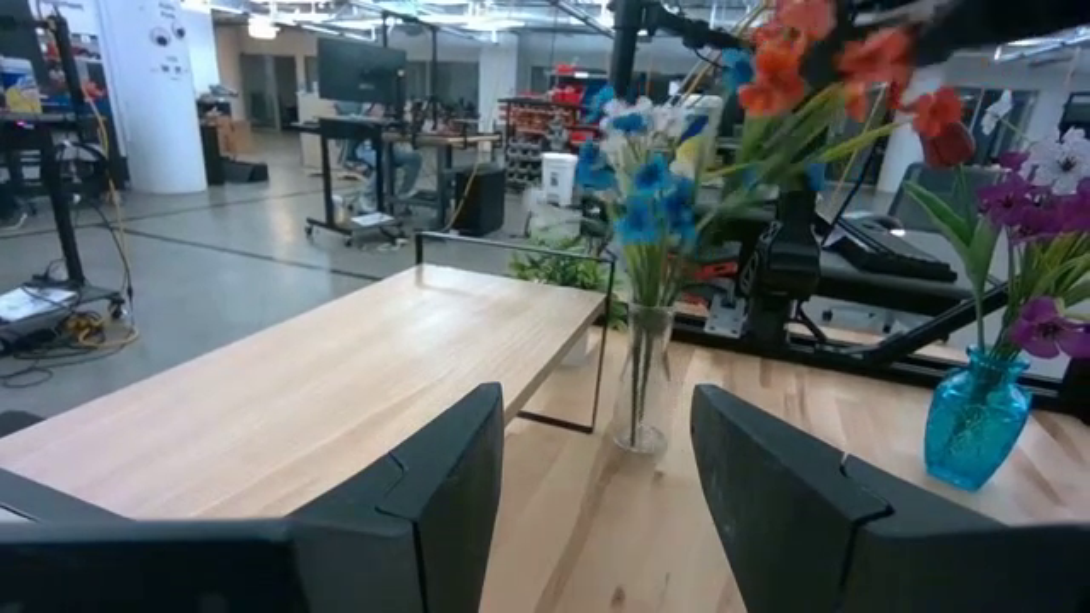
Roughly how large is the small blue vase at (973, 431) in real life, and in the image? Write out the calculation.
Actual size: about 13.0 cm
Opposite edges: (960, 488), (992, 357)
Size in the image = sqrt((992 - 960)^2 + (488 - 357)^2) = 135 px
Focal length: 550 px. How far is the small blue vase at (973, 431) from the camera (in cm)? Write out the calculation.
Distance from the camera = focal length * actual size / size in the image = 550 * 13.0 / 135 = 53.0 cm
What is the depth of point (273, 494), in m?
0.232
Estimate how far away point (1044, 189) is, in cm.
40.6
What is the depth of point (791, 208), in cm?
70.5
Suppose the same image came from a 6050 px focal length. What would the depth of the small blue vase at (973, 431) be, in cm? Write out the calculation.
Distance from the camera = focal length * actual size / size in the image = 6050 * 13.0 / 135 = 582.6 cm
